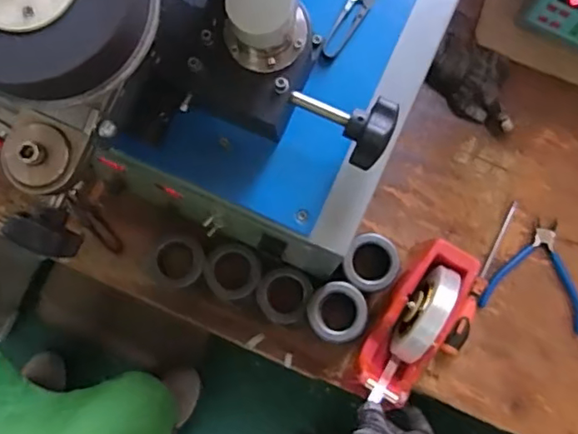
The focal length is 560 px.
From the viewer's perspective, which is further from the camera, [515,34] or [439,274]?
[515,34]

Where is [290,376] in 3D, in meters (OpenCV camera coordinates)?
(0.003, 0.375, 1.317)

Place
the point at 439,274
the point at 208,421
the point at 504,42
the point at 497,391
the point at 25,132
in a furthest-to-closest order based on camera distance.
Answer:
the point at 208,421 → the point at 504,42 → the point at 497,391 → the point at 439,274 → the point at 25,132

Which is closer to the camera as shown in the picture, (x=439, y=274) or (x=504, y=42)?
(x=439, y=274)

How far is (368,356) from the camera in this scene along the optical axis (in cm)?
63.8

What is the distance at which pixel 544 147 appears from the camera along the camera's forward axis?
76.8 centimetres

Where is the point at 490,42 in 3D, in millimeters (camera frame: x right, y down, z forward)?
(287, -248, 791)

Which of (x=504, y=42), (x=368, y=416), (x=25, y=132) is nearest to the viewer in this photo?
(x=25, y=132)

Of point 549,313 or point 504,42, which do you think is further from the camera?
point 504,42

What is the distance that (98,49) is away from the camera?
34.8cm

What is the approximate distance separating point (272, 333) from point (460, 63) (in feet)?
1.437

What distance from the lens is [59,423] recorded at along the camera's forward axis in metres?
0.674

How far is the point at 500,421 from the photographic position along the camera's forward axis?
69.0 centimetres

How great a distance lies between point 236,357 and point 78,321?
38.0 cm

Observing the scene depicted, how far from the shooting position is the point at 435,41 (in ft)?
1.830

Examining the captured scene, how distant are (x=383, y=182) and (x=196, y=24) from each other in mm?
360

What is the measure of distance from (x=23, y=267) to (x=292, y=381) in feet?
2.202

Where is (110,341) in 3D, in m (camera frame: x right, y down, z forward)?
(-0.420, 0.294, 1.323)

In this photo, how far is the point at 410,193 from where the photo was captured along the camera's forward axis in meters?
0.754

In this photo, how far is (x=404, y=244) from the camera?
737mm

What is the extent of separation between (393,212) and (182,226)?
277 mm

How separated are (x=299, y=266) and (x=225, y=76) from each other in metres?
0.273

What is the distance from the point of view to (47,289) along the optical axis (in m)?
1.330
